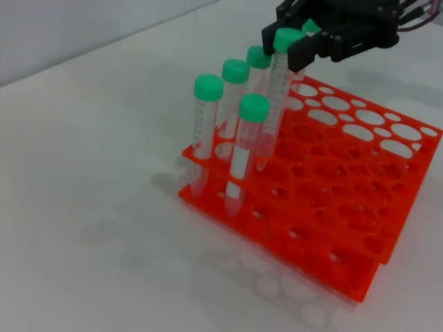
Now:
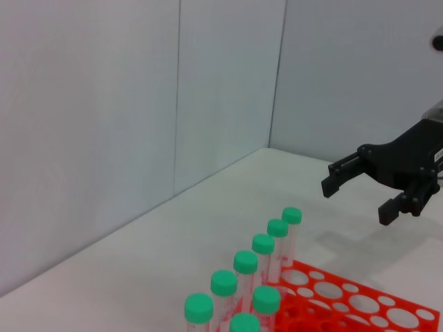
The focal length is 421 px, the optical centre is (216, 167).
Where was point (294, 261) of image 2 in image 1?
[305, 77]
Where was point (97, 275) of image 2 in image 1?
[103, 76]
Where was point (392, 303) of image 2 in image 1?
[398, 119]
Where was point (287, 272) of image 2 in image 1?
[297, 84]
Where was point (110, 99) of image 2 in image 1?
out of view
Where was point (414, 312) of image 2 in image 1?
[418, 128]
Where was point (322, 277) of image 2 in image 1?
[331, 92]
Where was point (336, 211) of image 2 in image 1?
hidden
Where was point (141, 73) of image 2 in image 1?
out of view
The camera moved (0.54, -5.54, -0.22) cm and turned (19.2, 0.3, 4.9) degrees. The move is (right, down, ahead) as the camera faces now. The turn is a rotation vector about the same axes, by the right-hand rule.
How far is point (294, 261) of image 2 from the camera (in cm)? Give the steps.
Match in image 1: (305, 77)
Lens distortion: small
With the camera's turn undone = (305, 77) rotated by (-19.2, -0.3, -4.9) degrees = (299, 212)
Parallax in y = 212 - 261 = -49 px
Pixels from centre = 212 - 167 = 45 px
Depth = (focal length * move down - pixels from centre * move ahead) / parallax = (421 * (-5.54) - 45 * (-0.22)) / (-49) = (-2332.34 - (-9.9)) / (-49) = -2322.44 / (-49) = 47.4 cm
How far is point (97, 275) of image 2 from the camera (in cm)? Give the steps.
Match in image 1: (103, 76)
Lens distortion: small
With the camera's turn undone = (103, 76) rotated by (-19.2, -0.3, -4.9) degrees = (101, 229)
Parallax in y = 229 - 275 = -46 px
Pixels from centre = 229 - 167 = 62 px
Depth = (focal length * move down - pixels from centre * move ahead) / parallax = (421 * (-5.54) - 62 * (-0.22)) / (-46) = (-2332.34 - (-13.64)) / (-46) = -2318.7 / (-46) = 50.4 cm
